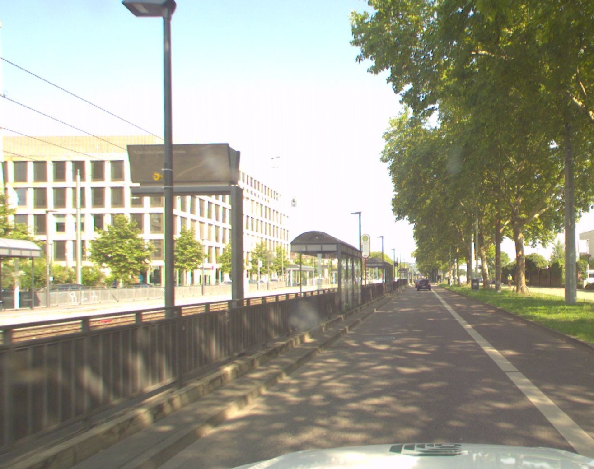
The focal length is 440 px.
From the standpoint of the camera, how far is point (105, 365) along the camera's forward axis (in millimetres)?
4576

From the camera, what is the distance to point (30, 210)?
75005 millimetres

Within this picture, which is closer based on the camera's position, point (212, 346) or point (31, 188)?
point (212, 346)

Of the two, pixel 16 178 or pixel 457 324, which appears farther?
pixel 16 178

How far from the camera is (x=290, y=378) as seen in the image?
7.18 meters

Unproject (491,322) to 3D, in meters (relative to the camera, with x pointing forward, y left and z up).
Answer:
(12.73, -6.12, -2.74)

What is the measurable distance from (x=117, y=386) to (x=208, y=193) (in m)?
3.96

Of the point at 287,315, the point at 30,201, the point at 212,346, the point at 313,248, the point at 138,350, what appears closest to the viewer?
the point at 138,350

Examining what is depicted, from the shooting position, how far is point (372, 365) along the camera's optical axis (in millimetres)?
7688

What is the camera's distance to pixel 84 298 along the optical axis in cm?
2706

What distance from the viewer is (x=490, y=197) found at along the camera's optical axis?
30.1 m

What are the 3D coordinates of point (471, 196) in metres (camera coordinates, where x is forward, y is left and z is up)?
(37.73, -15.86, 3.58)

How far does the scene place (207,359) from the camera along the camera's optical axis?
6284 mm

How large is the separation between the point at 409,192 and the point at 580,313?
52.7 feet

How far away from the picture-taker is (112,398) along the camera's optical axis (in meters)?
4.60

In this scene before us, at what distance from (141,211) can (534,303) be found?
200ft

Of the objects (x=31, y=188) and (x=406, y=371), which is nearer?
(x=406, y=371)

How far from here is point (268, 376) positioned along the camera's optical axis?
6851 millimetres

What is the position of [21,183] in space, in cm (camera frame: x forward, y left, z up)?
(7579, 3661, 641)

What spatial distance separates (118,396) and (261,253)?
80033mm

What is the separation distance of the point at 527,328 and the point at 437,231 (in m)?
36.1

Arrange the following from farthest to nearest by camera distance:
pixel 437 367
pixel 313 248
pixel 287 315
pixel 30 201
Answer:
pixel 30 201 → pixel 313 248 → pixel 287 315 → pixel 437 367

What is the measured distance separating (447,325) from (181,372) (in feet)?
31.0
